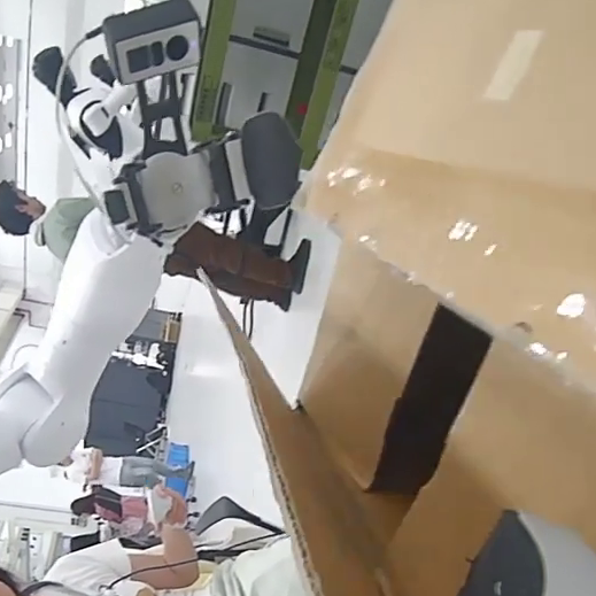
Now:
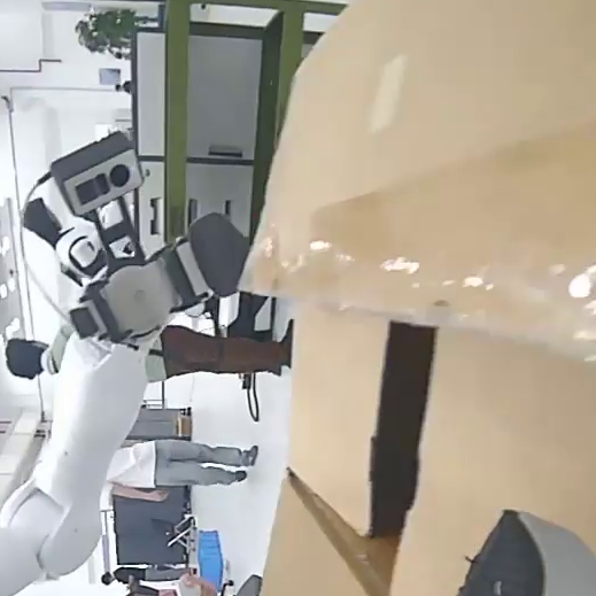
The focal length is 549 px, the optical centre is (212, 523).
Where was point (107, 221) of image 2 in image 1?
[153, 95]
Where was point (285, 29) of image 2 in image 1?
out of view
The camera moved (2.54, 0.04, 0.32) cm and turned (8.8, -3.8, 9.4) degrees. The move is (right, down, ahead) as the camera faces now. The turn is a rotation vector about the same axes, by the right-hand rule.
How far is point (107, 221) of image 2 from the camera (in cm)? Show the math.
In image 1: (153, 95)
Lens distortion: too large to triangulate
Estimated depth ≈ 44.5 cm
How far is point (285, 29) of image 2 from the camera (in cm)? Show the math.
In image 1: out of view, so can't triangulate
Estimated depth ≈ 141.9 cm
